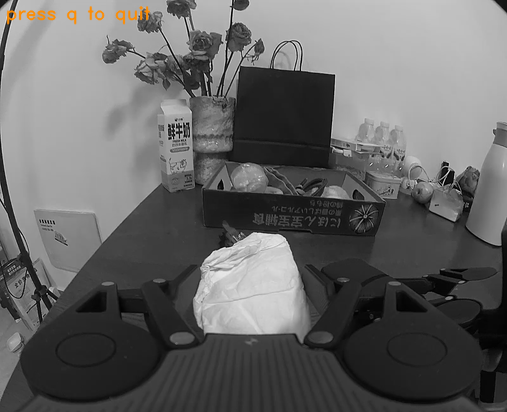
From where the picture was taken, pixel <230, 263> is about 148 mm away.
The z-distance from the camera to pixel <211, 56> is 432 mm.
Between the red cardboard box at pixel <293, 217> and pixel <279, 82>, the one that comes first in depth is the red cardboard box at pixel <293, 217>.
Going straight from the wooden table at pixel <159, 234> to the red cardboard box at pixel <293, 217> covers 231 mm.
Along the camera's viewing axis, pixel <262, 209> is 390 mm out.
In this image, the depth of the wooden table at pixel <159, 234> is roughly 379 mm.
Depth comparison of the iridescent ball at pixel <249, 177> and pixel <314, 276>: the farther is the iridescent ball at pixel <249, 177>.
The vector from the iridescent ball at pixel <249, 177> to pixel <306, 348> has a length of 357 mm.
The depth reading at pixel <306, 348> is 55 mm.
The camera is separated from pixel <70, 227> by 793 mm.
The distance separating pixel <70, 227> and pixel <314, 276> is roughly 1050 mm.
